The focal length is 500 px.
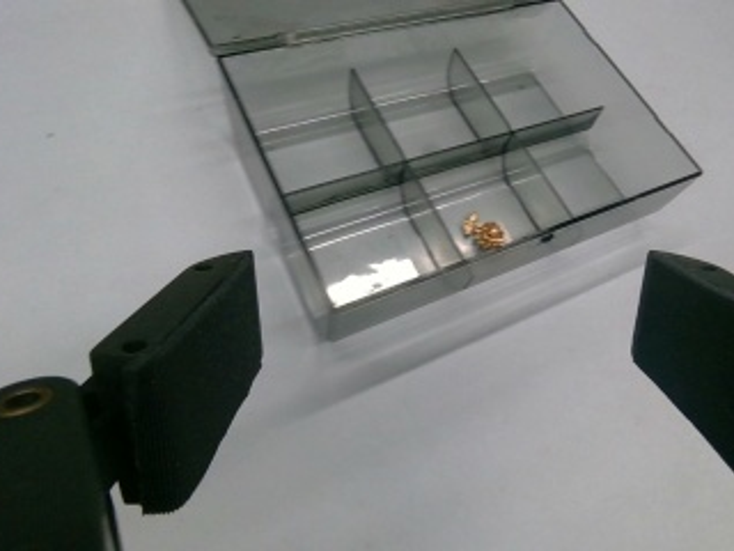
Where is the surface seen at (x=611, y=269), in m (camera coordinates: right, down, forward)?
(0.122, -0.003, 0.236)

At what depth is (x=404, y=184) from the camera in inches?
8.86

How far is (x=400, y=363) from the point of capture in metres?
0.204

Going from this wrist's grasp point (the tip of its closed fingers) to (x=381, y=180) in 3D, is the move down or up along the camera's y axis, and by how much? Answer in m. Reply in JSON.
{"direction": "up", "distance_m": 0.050}

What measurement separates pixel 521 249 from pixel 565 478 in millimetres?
93

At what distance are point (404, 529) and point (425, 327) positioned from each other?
7.8cm

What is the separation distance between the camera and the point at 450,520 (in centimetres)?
18.0

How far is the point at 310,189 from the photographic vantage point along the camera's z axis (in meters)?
0.210

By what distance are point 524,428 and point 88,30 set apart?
285mm

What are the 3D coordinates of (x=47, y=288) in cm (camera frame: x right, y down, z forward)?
(-12.3, 0.5, 20.3)

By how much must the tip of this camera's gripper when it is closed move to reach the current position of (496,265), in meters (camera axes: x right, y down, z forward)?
(0.031, -0.011, 0.085)

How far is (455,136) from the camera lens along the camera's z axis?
0.261m

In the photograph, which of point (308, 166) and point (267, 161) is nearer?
point (267, 161)

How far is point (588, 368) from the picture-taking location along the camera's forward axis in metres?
0.212

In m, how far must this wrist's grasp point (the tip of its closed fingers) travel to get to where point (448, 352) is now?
0.102

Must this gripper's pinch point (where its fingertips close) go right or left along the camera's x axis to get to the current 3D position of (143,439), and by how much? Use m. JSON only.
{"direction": "left", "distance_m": 0.051}

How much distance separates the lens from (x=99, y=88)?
0.816ft

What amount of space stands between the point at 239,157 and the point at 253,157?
0.036 metres

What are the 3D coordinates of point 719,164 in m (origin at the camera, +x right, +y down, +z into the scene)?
(0.210, -0.066, 0.275)

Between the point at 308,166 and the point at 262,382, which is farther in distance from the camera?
the point at 308,166

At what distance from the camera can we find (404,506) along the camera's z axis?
18.0 cm

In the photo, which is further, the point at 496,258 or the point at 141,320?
the point at 496,258

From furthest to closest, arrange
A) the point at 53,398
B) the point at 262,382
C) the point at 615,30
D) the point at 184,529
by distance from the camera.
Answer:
the point at 615,30 > the point at 262,382 > the point at 184,529 > the point at 53,398

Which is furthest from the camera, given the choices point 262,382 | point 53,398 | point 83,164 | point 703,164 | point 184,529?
point 703,164

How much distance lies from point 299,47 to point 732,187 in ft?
0.825

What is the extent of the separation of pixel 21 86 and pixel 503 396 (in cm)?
25.9

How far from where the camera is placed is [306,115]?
0.252 m
